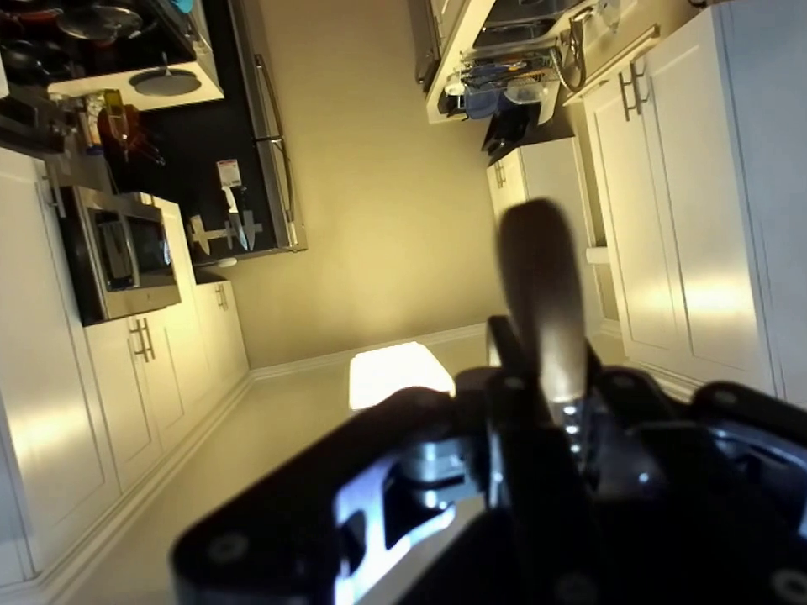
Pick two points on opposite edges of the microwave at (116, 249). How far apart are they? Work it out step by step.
True size ≈ 39.9 cm
Edges: (105, 193), (131, 315)
Size in pixels = sqrt((131 - 105)^2 + (315 - 193)^2) = 125 px
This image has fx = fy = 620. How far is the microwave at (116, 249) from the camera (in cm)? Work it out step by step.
Depth = focal length * true size / size in pixels = 620 * 39.9 / 125 = 197.9 cm
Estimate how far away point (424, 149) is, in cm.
404.9
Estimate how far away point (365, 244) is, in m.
3.950
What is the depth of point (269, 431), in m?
2.693
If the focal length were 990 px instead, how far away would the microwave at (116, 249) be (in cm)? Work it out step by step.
Depth = focal length * true size / size in pixels = 990 * 39.9 / 125 = 316.0 cm
